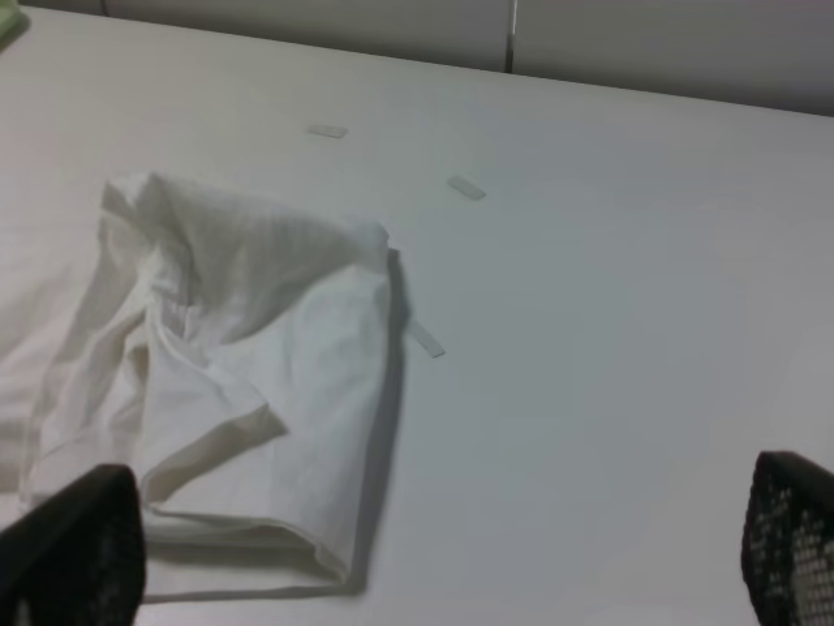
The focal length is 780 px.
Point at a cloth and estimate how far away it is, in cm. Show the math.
Pixel: (177, 335)
Edges: (171, 596), (242, 196)
Size in the image = sqrt((242 - 171)^2 + (596 - 196)^2) = 406 px
Actual size ≈ 21.5 cm
Depth = focal length * actual size / size in the image = 780 * 21.5 / 406 = 41.3 cm
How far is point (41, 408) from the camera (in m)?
0.421
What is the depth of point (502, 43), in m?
0.687
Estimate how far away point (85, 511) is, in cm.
10.2
